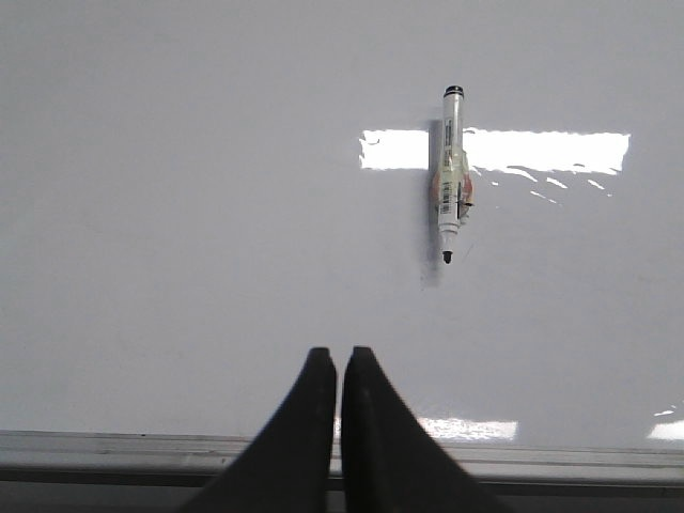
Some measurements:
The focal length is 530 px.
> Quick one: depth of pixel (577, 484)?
approx. 32.1 cm
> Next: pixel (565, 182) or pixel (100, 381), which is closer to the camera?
pixel (100, 381)
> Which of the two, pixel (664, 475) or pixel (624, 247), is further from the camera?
pixel (624, 247)
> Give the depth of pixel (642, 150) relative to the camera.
approx. 41.9 cm
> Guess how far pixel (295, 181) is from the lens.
approx. 38.1 cm
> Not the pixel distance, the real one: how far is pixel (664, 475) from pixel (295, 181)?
approx. 30.2 cm
